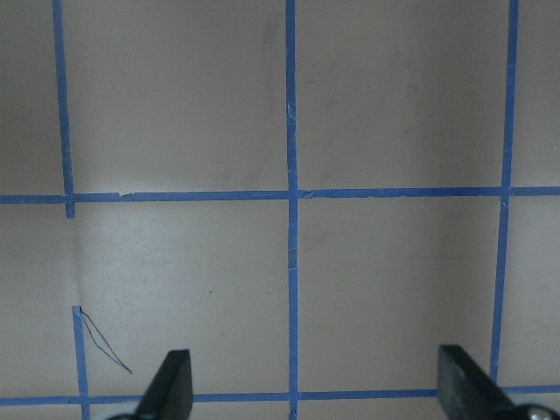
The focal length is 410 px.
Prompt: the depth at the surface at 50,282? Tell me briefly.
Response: Roughly 45.9cm.

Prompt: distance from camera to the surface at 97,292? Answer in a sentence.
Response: Its depth is about 46.1cm.

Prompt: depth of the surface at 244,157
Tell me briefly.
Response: Close to 44.4cm.

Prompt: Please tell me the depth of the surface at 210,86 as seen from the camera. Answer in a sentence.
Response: It's 43.4cm away.

